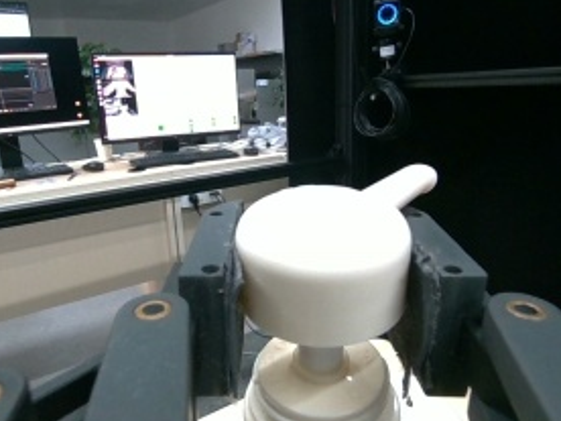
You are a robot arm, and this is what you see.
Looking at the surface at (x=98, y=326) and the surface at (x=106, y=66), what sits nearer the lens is the surface at (x=106, y=66).
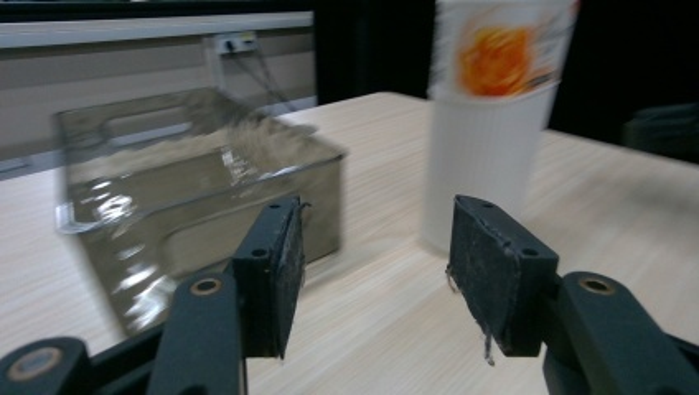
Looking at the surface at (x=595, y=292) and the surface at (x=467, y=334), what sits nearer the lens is the surface at (x=595, y=292).
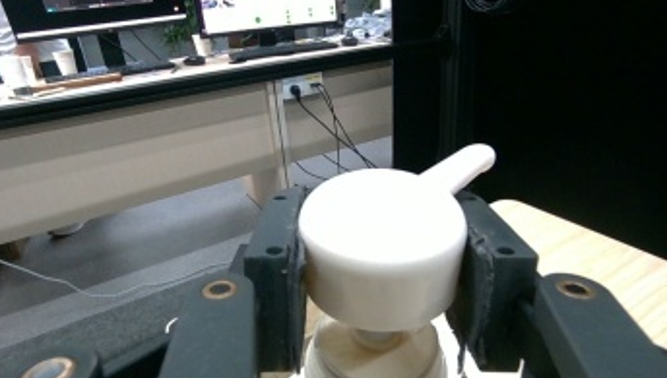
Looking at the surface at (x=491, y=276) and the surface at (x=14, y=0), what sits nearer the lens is the surface at (x=491, y=276).
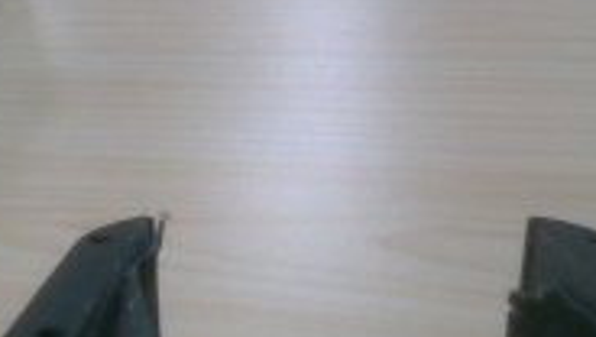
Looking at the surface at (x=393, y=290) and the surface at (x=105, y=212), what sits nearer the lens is the surface at (x=393, y=290).
